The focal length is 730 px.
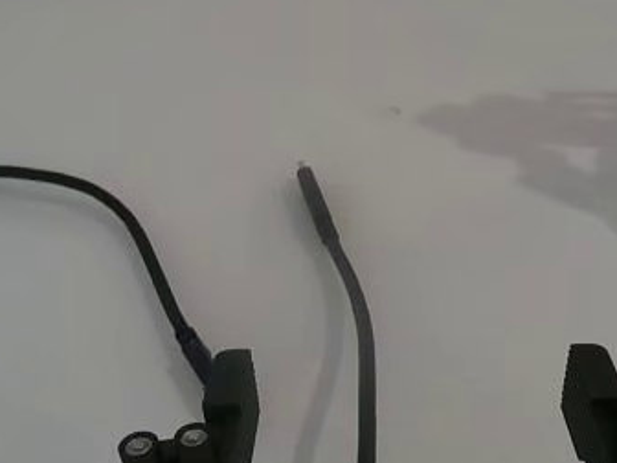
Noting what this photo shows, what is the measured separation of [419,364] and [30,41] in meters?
0.286

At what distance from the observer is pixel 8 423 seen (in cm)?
23.7

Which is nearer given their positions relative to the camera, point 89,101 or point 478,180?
point 478,180

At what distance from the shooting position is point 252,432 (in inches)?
6.34

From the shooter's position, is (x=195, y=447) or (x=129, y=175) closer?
(x=195, y=447)

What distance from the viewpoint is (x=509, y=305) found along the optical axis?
25.2 centimetres

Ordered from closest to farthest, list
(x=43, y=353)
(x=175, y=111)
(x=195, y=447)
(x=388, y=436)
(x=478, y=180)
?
(x=195, y=447) < (x=388, y=436) < (x=43, y=353) < (x=478, y=180) < (x=175, y=111)

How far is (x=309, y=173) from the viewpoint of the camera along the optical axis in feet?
1.005

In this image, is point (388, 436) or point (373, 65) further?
point (373, 65)

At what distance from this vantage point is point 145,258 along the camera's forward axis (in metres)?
0.279

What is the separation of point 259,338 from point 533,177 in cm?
13.4

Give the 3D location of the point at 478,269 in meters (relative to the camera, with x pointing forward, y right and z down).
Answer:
(0.266, 0.063, 0.014)

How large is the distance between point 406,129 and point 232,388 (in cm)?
19.9

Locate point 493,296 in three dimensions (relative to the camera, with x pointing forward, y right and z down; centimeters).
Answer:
(25.6, 6.7, 2.3)

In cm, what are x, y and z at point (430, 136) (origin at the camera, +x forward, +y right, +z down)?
(32.3, 5.5, -4.2)

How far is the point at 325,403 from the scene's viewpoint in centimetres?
23.1

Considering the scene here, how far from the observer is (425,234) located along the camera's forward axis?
0.281 m

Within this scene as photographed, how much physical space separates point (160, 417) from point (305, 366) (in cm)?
4.9

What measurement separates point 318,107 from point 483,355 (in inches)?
6.13

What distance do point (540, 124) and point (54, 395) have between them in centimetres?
23.0

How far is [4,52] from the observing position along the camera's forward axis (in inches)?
15.75

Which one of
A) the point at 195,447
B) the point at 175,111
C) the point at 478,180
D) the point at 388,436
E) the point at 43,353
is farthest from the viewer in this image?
the point at 175,111

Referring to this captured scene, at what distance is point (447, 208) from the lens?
291 millimetres
